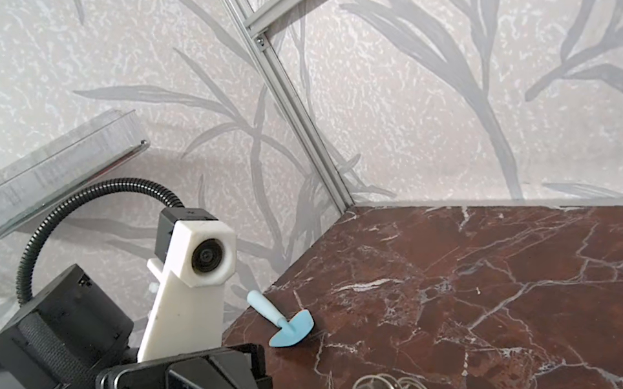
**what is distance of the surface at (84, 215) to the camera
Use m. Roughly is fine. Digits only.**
0.71

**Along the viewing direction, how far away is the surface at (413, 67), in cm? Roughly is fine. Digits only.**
67

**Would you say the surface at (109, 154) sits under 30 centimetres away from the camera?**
No.

